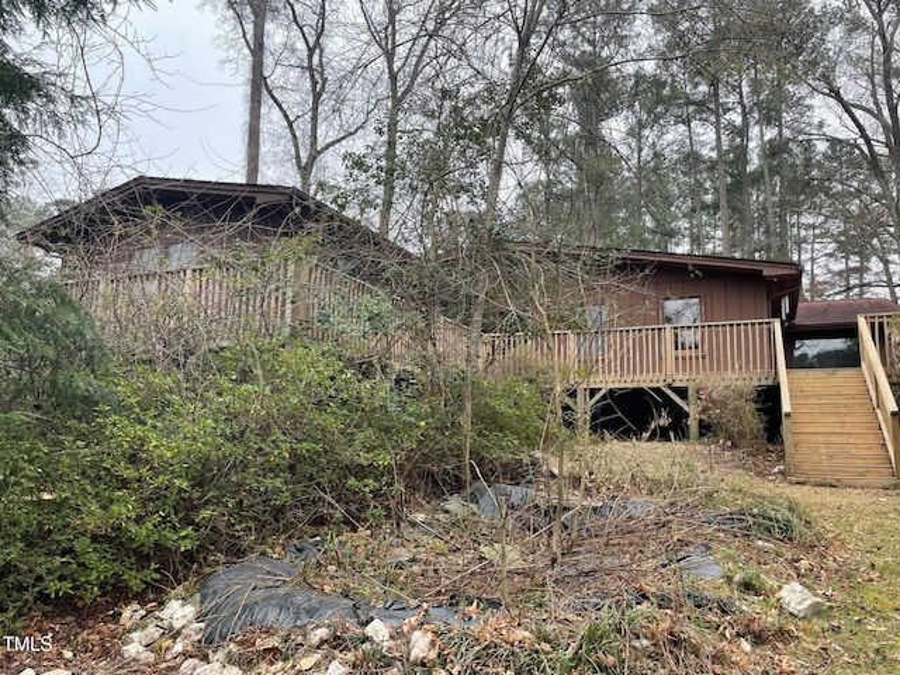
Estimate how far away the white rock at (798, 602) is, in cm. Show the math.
Edges: (782, 586), (818, 612)
True span ≈ 25.8 cm
Apparent span = √((818 - 782)² + (612 - 586)²) = 44 px
Focal length ≈ 580 px
Distance = focal length × true span / apparent span = 580 × 25.8 / 44 = 340.1 cm
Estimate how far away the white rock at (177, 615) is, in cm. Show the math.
Edges: (158, 615), (196, 615)
True span ≈ 21.2 cm
Apparent span = 196 - 158 = 38 px
Distance = focal length × true span / apparent span = 580 × 21.2 / 38 = 323.6 cm
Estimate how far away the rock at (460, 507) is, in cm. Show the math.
Edges: (445, 499), (475, 515)
True span ≈ 27.8 cm
Apparent span = √((475 - 445)² + (515 - 499)²) = 34 px
Distance = focal length × true span / apparent span = 580 × 27.8 / 34 = 474.2 cm
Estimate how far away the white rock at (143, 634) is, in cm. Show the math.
Edges: (127, 643), (161, 626)
True span ≈ 20.5 cm
Apparent span = √((161 - 127)² + (643 - 626)²) = 38 px
Distance = focal length × true span / apparent span = 580 × 20.5 / 38 = 312.9 cm
